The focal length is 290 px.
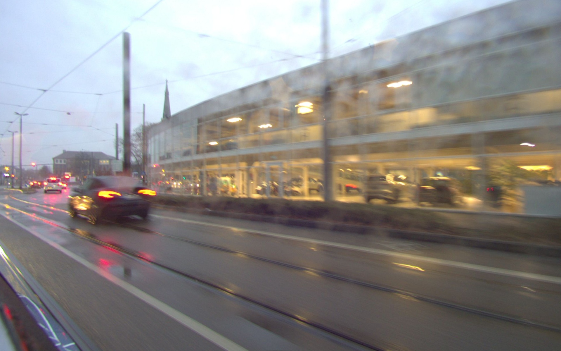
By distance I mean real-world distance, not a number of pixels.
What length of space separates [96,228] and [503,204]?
44.2 feet

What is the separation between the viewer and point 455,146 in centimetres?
1169

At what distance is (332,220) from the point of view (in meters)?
9.10

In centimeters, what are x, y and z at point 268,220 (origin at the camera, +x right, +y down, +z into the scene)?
(-26, 156, 1019)

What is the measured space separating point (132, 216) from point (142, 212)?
326 mm

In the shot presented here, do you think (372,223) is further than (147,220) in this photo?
No

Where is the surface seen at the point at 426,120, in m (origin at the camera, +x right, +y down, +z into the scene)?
(5.92, -2.04, 11.47)

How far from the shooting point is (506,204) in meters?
9.83

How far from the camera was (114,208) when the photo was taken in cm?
872

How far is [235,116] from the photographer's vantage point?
19106mm

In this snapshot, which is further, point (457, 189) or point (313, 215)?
point (457, 189)

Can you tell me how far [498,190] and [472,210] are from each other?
3.39 ft

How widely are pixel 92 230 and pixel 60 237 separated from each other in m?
1.23

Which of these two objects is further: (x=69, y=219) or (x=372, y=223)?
(x=69, y=219)

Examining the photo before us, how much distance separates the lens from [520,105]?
31.3 feet

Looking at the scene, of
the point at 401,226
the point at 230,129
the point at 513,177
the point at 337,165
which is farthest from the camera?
the point at 230,129

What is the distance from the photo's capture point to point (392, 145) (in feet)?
42.4

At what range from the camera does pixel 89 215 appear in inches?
388

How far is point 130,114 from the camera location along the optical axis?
22.7 meters

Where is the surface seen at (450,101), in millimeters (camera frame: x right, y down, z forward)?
(6630, -2683, 11101)

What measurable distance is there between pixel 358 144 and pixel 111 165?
2955 centimetres

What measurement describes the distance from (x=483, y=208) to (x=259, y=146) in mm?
11404

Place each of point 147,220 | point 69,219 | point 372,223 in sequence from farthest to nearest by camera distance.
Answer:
point 69,219 → point 147,220 → point 372,223
